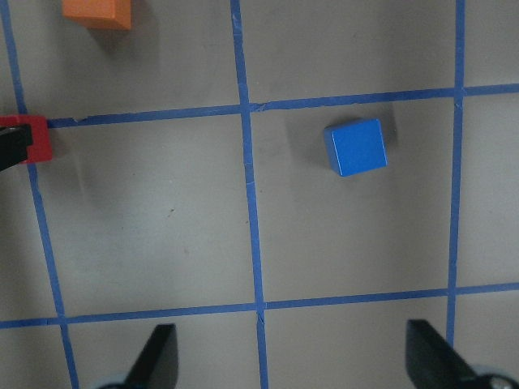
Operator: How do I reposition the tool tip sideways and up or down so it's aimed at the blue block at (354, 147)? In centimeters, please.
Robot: Shift 8.1 cm right and 8.0 cm up.
